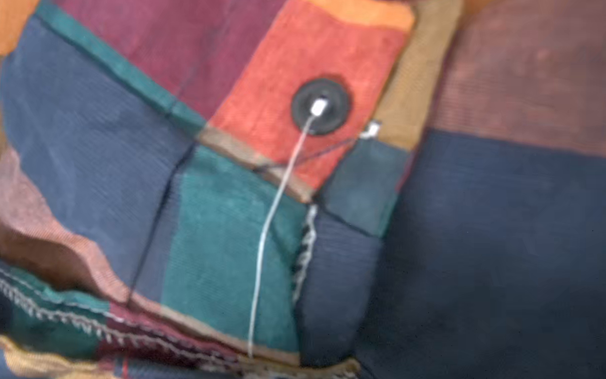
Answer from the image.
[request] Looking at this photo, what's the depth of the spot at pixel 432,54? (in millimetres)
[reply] 88 millimeters
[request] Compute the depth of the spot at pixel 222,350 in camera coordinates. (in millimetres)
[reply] 90 millimeters
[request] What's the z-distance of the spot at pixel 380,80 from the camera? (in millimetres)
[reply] 88 millimeters
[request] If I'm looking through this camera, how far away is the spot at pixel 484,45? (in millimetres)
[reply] 89 millimeters
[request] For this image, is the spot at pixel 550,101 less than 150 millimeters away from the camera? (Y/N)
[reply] Y
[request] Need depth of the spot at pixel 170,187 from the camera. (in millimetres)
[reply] 85 millimeters
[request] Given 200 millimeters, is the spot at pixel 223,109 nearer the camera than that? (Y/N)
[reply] Y
